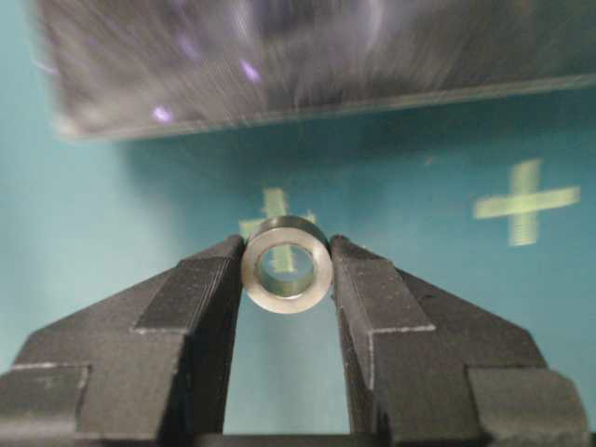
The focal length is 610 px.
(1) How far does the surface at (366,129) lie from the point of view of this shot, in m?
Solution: Somewhere near 0.174 meters.
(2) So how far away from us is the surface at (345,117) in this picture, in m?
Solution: About 0.172 meters.
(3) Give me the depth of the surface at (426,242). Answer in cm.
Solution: Its depth is about 18.7 centimeters.
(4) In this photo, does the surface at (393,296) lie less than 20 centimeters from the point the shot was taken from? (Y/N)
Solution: Y
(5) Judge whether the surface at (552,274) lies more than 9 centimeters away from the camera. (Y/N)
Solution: Y
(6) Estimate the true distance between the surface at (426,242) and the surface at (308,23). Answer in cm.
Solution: 7.9 centimeters or so.
